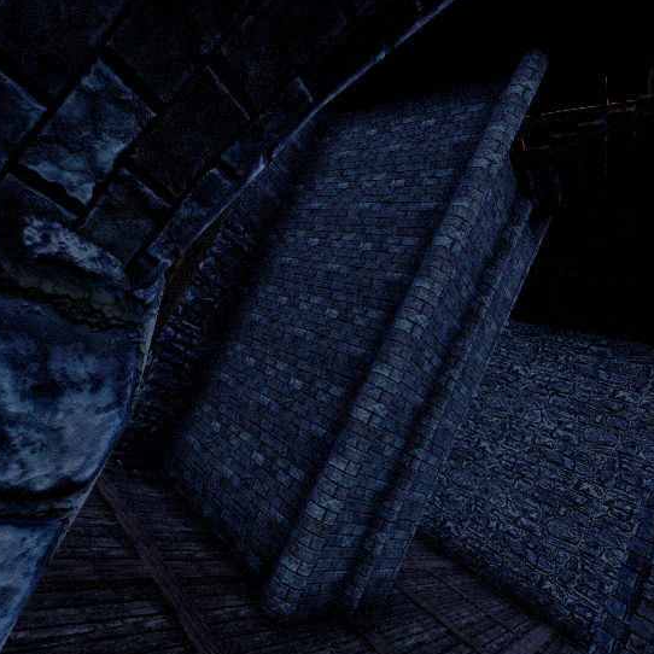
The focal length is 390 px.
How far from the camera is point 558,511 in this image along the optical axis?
13.2 metres

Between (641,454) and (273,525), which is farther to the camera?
(641,454)

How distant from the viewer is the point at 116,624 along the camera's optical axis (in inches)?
144

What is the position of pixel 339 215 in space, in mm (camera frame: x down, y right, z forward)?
(-2423, 268, 8566)

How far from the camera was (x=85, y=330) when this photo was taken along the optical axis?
108 cm

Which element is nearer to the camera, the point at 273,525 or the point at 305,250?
the point at 273,525

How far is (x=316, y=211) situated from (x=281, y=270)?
1.62m

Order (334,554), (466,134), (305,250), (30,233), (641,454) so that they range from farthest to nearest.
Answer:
(641,454), (305,250), (466,134), (334,554), (30,233)

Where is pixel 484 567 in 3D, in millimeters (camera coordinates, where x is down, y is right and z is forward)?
(8622, 5621, 13578)

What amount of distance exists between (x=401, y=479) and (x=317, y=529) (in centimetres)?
178

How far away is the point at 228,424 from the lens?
7.66m

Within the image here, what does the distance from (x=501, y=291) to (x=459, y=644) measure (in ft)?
22.5

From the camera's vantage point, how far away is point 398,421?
20.0 ft

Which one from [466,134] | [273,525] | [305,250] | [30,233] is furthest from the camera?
[305,250]

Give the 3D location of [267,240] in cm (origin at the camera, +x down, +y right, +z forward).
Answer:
(-215, -151, 978)

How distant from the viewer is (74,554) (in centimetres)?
431

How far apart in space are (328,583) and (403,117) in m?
9.20

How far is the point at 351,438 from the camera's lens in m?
5.54

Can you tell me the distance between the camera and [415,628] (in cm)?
691

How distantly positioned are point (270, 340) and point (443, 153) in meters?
4.96

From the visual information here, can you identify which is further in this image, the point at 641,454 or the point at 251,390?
the point at 641,454

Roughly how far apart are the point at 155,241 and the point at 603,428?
54.0ft

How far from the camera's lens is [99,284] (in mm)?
1079
